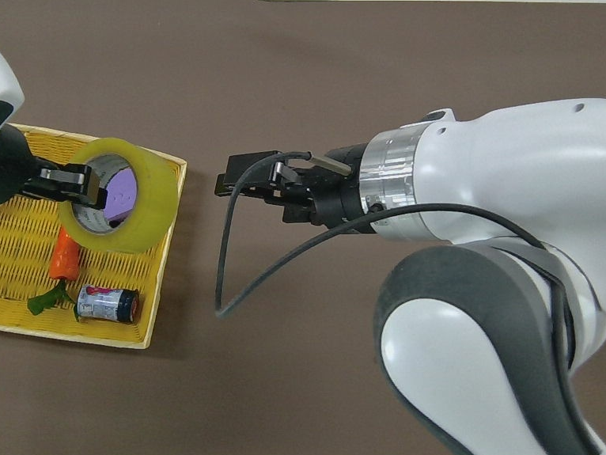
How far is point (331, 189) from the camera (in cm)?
43.5
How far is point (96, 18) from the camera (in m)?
0.93
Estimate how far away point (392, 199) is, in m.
0.39
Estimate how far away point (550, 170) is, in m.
0.31
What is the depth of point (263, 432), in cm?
82.8
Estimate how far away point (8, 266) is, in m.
0.85
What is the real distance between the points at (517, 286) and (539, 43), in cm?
79.6
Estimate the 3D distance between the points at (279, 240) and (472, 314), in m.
0.60
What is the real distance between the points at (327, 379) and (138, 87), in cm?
56.5
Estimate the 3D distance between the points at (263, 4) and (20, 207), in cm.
52.1
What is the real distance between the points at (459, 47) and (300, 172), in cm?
59.5
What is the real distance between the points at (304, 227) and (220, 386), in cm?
28.2
